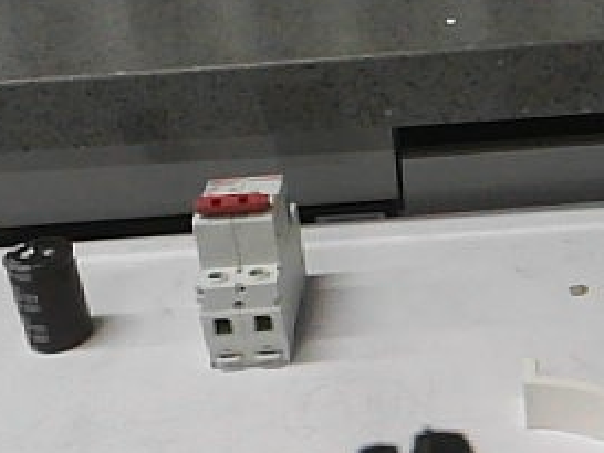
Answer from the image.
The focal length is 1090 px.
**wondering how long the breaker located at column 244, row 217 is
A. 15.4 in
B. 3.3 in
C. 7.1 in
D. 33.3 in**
B

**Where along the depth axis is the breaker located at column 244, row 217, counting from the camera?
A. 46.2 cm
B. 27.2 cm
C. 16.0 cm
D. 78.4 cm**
A

